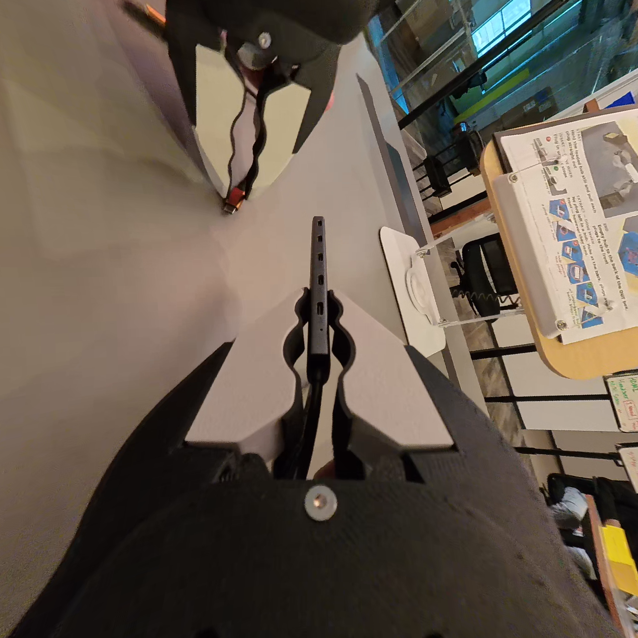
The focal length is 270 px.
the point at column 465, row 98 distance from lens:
4893 millimeters
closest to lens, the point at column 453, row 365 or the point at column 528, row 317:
The point at column 528, row 317
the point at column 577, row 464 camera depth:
4292 millimeters
